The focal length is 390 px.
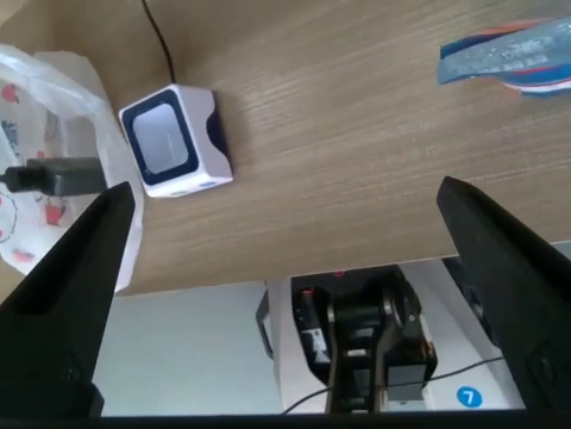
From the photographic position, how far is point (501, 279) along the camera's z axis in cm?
9.7

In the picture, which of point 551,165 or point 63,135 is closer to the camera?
point 551,165

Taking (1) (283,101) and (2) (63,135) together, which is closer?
(1) (283,101)

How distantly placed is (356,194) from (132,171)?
285 mm

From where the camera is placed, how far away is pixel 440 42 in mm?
350

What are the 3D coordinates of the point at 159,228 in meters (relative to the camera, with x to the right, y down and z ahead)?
(-0.170, 0.019, 0.514)

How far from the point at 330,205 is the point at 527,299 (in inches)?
12.87

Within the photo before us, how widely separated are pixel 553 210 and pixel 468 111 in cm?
10.7

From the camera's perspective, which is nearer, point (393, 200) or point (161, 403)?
point (393, 200)

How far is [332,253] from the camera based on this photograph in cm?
42.0

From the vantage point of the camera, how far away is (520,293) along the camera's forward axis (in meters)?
0.090

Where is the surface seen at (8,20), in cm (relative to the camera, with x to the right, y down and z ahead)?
(-44.3, -31.1, 58.3)

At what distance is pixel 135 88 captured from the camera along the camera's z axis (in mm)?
497

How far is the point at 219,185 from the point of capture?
1.523 feet

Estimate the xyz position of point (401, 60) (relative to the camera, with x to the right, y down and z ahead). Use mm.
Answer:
(106, -142, 365)

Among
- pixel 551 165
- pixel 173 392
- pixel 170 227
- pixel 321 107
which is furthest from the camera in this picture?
pixel 173 392

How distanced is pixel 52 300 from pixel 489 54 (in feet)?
0.688

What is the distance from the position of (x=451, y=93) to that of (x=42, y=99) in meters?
0.522

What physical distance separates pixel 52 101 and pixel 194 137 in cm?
26.8

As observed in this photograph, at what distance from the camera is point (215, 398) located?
4.945ft

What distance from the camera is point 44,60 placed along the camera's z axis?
48.6 centimetres

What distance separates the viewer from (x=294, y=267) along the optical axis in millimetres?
441

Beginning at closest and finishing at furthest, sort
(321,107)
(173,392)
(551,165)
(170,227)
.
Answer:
(551,165) → (321,107) → (170,227) → (173,392)
